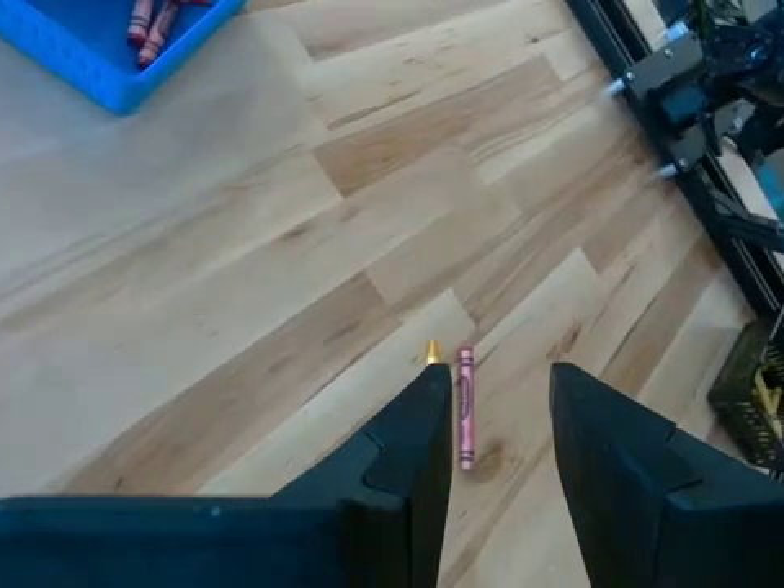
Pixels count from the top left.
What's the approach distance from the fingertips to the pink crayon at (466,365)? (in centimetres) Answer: 23.1 cm
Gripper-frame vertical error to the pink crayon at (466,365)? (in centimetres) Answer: 11.3 cm down
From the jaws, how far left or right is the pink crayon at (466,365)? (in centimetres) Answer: 0.5 cm left
